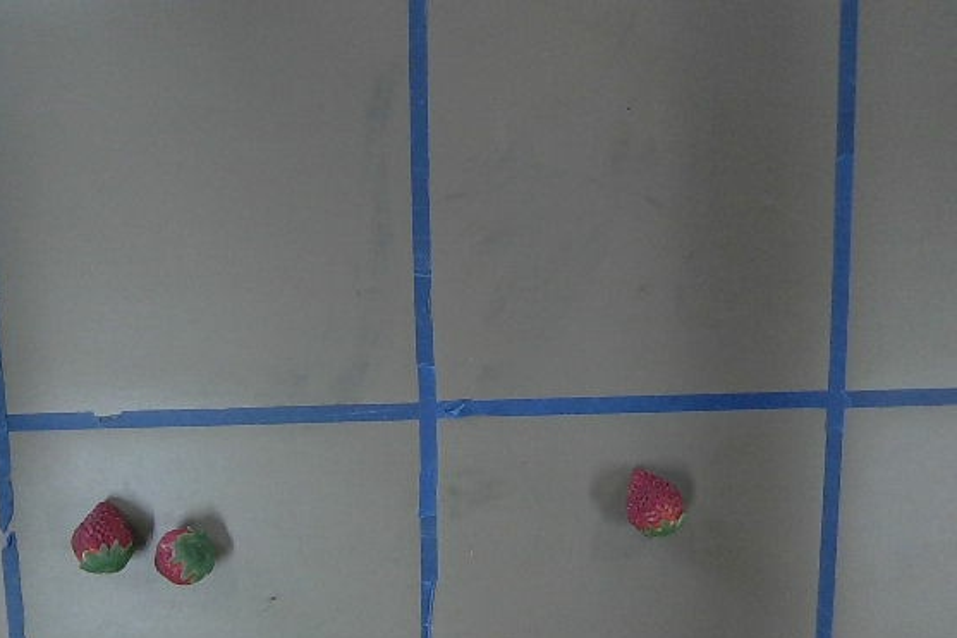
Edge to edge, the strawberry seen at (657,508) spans 1.2 in.
